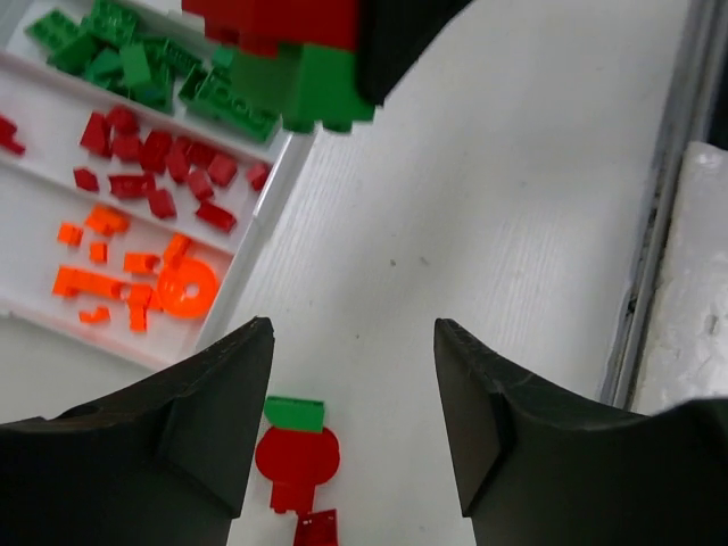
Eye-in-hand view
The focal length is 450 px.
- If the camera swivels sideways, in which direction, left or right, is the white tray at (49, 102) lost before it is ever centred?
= right
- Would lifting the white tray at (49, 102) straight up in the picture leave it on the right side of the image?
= no
